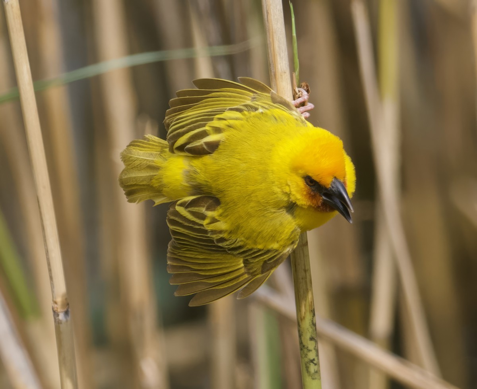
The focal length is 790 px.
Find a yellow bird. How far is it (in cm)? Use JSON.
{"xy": [237, 184], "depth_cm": 38.5}
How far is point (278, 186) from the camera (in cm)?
38.0
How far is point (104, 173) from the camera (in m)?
0.528
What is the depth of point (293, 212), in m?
0.384
